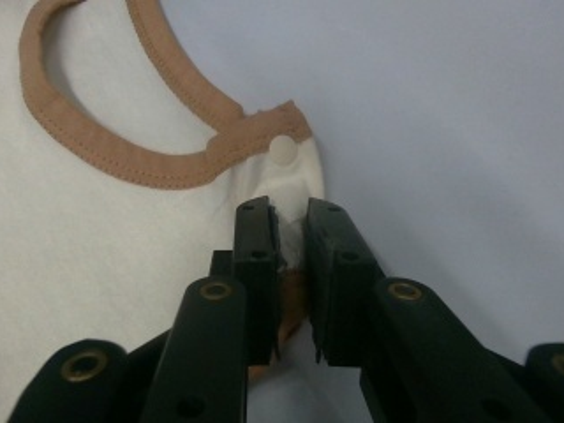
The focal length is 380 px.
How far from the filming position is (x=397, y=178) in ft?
0.401

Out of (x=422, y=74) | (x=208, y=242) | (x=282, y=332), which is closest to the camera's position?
(x=282, y=332)

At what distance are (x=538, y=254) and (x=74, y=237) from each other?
13.4cm

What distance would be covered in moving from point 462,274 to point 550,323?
0.025 metres

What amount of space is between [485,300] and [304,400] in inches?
2.23

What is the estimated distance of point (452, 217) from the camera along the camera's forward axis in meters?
0.118

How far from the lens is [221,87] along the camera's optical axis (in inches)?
5.17

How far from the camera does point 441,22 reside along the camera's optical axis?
5.87 inches

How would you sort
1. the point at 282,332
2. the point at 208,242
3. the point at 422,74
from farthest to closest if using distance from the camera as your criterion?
the point at 422,74, the point at 208,242, the point at 282,332

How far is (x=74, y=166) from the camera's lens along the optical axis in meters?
0.116

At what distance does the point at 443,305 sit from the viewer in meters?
0.068

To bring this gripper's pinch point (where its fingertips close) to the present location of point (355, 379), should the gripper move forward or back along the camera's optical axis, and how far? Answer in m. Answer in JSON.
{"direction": "back", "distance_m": 0.020}

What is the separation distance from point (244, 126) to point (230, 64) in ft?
0.099

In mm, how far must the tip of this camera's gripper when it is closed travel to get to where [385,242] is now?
31

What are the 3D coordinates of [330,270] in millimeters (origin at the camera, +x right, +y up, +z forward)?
(9, -11, 75)

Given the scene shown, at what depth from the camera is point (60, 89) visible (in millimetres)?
127

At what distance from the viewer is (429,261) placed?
0.370 ft

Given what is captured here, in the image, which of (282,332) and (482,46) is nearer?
(282,332)

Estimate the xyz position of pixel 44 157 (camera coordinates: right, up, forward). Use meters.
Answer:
(-0.076, 0.017, 0.116)

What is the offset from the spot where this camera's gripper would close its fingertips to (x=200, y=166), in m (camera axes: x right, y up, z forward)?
(-0.025, 0.021, 0.006)

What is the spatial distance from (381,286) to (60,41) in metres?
0.141

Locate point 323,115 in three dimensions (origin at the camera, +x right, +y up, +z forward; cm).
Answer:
(1.4, 3.2, 13.0)

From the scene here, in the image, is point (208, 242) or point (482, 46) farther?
point (482, 46)

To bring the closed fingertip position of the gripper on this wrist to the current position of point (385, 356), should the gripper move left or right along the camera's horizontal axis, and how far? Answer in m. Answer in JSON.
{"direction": "right", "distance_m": 0.018}

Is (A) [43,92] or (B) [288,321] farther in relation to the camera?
(A) [43,92]

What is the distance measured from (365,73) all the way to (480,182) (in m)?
0.053

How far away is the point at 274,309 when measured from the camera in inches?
3.03
